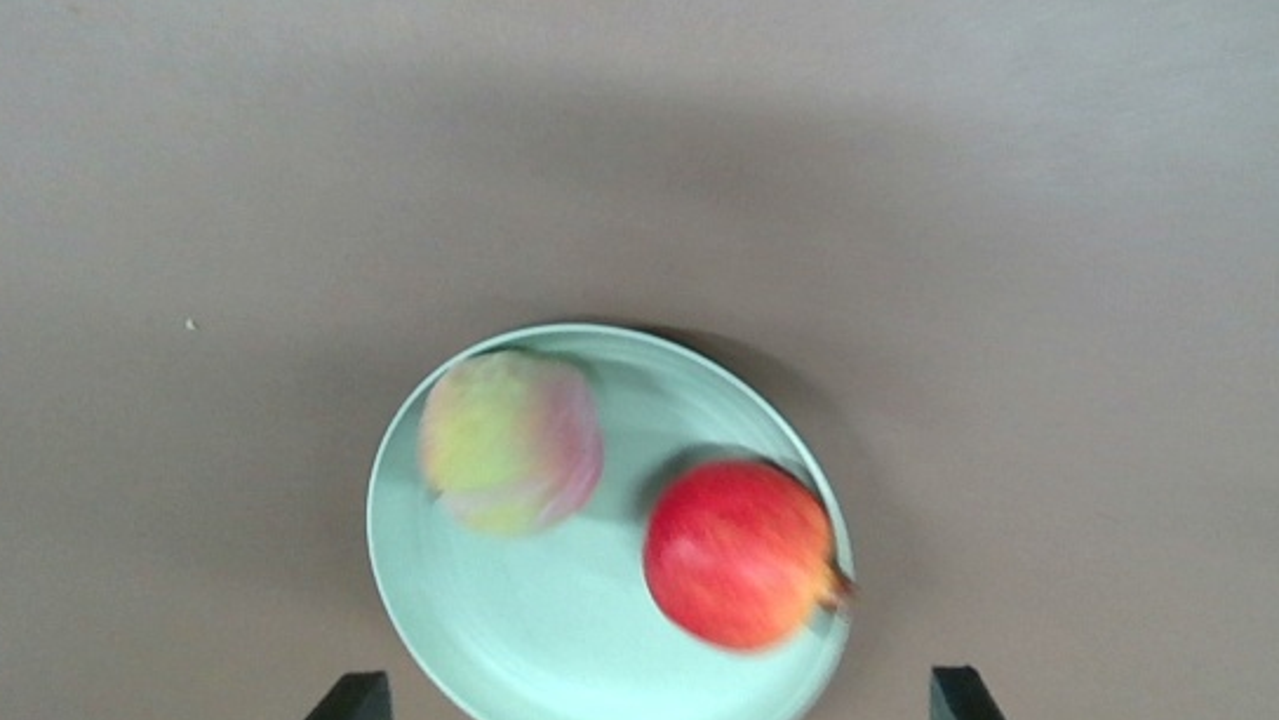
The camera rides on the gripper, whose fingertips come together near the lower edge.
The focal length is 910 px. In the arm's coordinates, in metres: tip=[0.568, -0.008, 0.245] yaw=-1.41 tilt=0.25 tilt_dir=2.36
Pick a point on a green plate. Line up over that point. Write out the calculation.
Green plate: at (551, 671)
Where the gripper would land: (809, 344)
Offset right in the image ≈ -0.125 m
Offset up in the image ≈ -0.172 m
Image right, in the arm's axes = (cos(yaw), sin(yaw)) = (cos(-1.41), sin(-1.41)) = (0.160, -0.987)
Image up, in the arm's axes = (-sin(yaw), cos(yaw)) = (0.987, 0.160)
Move = offset right · image right + offset up · image up = -0.125 · (0.160, -0.987) + (-0.172) · (0.987, 0.160) = (-0.190, 0.096) m
Target = tip + move = (0.568, -0.008) + (-0.190, 0.096) = (0.378, 0.088) m
Length of the move = √((-0.190)² + 0.096²) = 0.213 m
Lined up before the move (within 0.02 m)? 0.213 ≥ 0.02, so no
